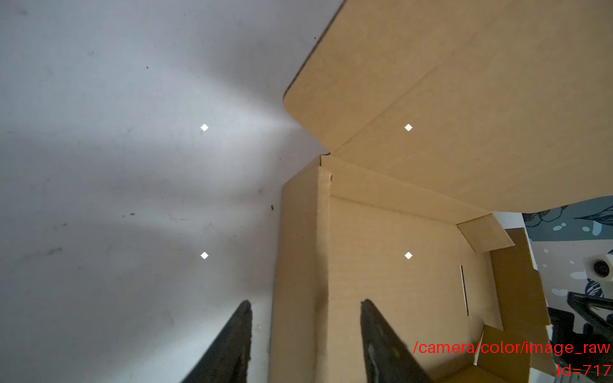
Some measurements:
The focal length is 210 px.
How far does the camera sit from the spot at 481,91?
~8.1cm.
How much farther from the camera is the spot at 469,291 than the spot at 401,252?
~6.2cm.
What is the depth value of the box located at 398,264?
~21.7cm.
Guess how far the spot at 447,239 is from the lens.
~28.1cm.
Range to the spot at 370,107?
~8.7cm.
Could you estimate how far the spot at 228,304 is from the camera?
~13.0cm.
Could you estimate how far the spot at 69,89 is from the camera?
~10.9cm.
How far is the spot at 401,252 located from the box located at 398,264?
~1.4cm.
